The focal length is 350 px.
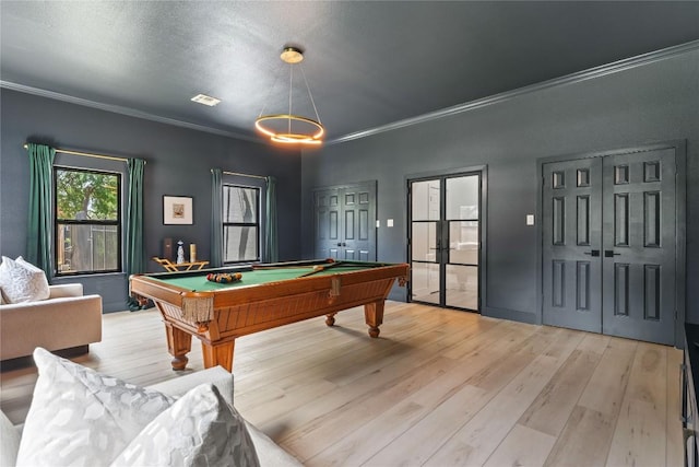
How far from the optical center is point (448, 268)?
17.2 feet

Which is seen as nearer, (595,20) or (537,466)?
(537,466)

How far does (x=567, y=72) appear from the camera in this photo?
3.92 meters

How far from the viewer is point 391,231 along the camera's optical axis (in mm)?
5918

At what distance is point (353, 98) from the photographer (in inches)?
185

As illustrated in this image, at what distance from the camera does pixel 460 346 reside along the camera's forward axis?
3547mm

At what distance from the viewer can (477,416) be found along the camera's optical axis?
88.3 inches

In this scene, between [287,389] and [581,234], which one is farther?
[581,234]

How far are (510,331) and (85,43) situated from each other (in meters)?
5.30

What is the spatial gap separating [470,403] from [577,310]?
2.49 m

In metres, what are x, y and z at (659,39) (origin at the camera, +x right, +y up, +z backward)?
(2.90, 1.81, -3.26)

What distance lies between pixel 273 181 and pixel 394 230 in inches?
103

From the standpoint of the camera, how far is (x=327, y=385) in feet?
8.80

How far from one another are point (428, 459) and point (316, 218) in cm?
567

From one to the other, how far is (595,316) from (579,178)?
5.19 feet

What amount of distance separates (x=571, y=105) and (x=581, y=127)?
30 centimetres

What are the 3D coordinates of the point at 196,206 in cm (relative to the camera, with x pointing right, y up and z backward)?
(-257, 46, -583)

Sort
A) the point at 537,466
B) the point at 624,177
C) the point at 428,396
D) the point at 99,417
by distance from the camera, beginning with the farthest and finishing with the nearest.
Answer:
the point at 624,177, the point at 428,396, the point at 537,466, the point at 99,417

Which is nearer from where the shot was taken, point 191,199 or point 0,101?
point 0,101

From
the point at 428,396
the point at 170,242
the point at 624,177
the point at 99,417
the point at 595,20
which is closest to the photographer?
the point at 99,417

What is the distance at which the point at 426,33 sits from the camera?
3129 millimetres

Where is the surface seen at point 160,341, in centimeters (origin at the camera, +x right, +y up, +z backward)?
(-202, -115, -371)

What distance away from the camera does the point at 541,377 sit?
279 centimetres
